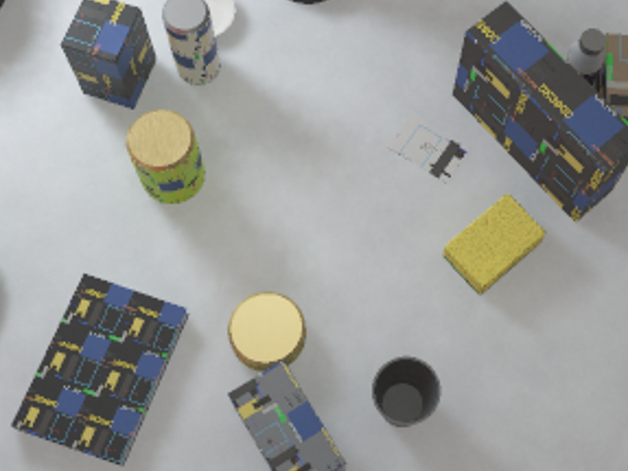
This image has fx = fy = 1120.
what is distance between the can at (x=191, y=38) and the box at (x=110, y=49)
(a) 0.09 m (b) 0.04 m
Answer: a
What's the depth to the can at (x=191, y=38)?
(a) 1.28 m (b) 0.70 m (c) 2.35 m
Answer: a
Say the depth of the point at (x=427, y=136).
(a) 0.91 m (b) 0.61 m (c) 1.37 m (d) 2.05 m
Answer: c
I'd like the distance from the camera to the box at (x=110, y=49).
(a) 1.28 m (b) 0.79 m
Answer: a
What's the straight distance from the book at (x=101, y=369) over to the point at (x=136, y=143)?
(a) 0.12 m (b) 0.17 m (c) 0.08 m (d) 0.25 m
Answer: d
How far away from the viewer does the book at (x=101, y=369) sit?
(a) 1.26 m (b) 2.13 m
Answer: a
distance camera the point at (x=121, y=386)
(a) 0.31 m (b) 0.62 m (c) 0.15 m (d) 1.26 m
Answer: d
